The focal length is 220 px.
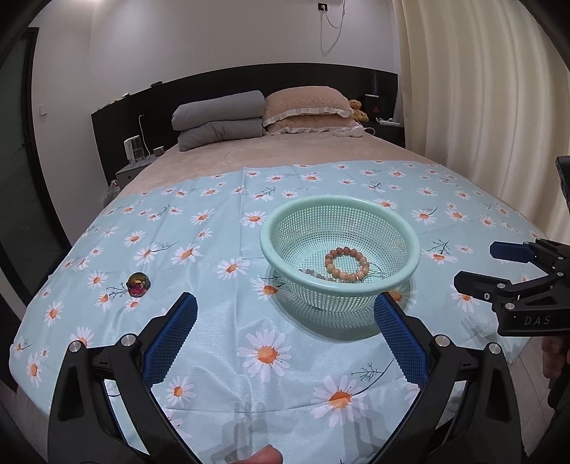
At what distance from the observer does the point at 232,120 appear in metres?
1.30

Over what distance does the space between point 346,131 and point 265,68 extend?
3.043 ft

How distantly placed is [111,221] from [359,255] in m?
0.68

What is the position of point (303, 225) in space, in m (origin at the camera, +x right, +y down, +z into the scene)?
(0.032, -0.011, 0.361)

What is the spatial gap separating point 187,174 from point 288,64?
1400 mm

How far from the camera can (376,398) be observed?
0.547ft

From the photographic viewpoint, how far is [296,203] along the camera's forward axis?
34.0cm

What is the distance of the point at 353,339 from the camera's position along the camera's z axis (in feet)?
0.73

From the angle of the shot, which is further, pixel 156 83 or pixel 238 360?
pixel 156 83

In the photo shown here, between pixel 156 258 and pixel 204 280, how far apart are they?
132 mm

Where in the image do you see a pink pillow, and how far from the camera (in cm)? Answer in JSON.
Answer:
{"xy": [306, 107], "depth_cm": 134.4}

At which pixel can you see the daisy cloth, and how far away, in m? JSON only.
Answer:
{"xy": [221, 328], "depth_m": 0.241}

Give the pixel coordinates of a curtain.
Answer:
(481, 107)

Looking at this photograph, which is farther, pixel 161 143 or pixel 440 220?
pixel 161 143

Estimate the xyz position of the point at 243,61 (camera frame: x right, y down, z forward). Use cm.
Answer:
(-34.1, -142.8, 141.7)

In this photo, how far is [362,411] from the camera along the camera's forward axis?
15.8 centimetres

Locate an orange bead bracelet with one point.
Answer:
(346, 263)

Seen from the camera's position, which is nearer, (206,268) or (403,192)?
(206,268)

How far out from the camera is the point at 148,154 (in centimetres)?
154.8

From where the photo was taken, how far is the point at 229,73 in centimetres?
142.2

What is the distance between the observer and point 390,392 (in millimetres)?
168
